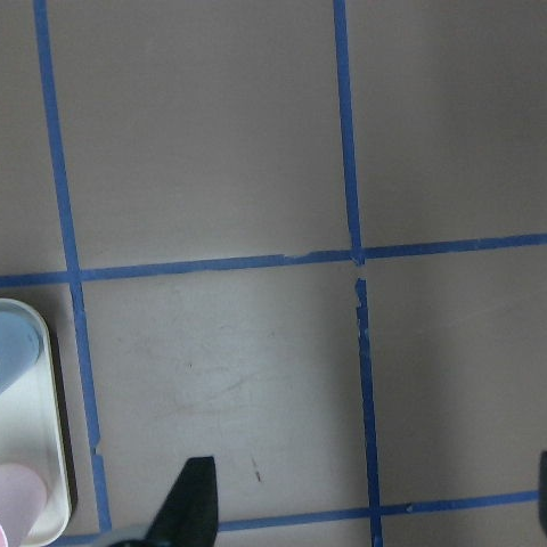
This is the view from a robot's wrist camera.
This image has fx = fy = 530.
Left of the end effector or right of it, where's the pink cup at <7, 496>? From what I can see, left.
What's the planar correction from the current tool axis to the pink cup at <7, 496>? It's 26.7 cm to the left and 14.0 cm down in the gripper's frame.
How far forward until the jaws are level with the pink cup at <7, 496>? Estimated 23.0 cm.
